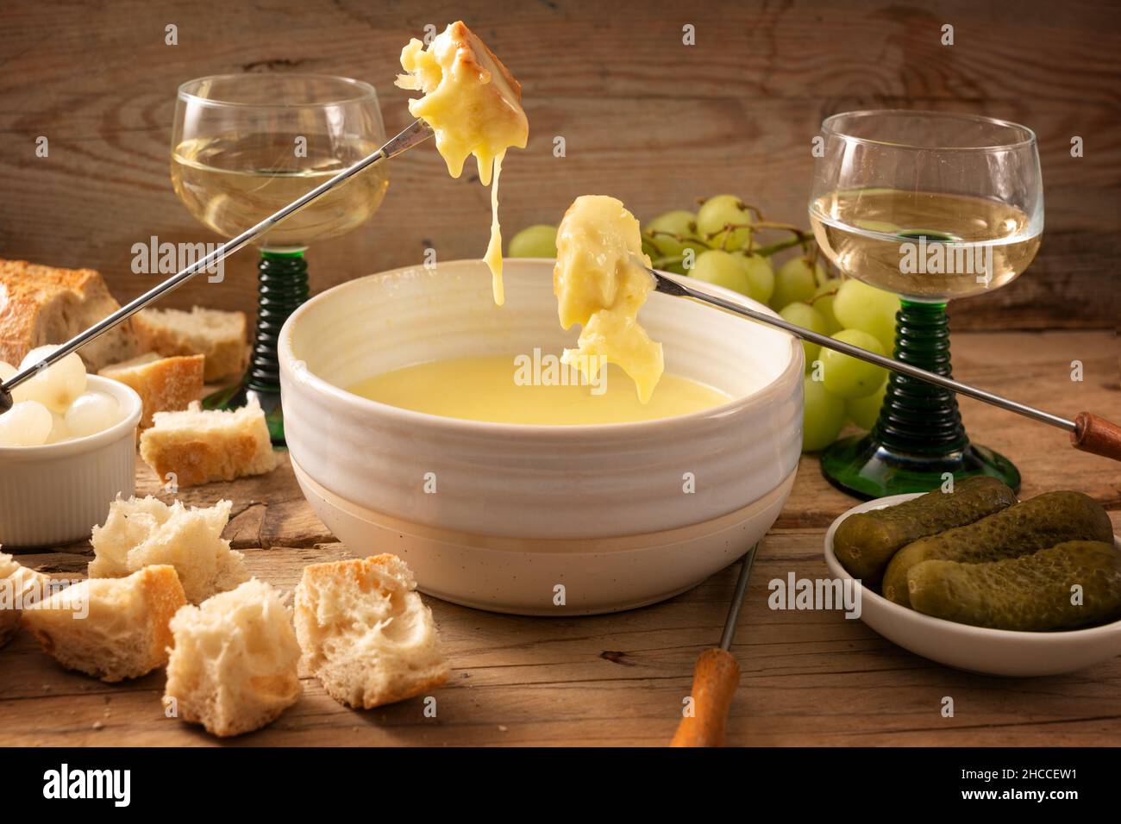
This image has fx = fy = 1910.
What is the distance between the camera and the spot at x=781, y=636? A rough figure will do.
650 mm

camera to the white wine glass @ x=930, y=258 longer than camera to the bunch of green grapes @ x=778, y=290?
no

The bunch of green grapes @ x=778, y=290 to the dripping melted cheese @ x=469, y=114, how far? A rough figure will do.
255 mm

How far from the camera would you say the dripping melted cheese @ x=469, y=114 is? A rough figure will do.
654 mm

Is the spot at x=914, y=177 or the fondue fork @ x=717, y=676 the nearer one?
the fondue fork @ x=717, y=676

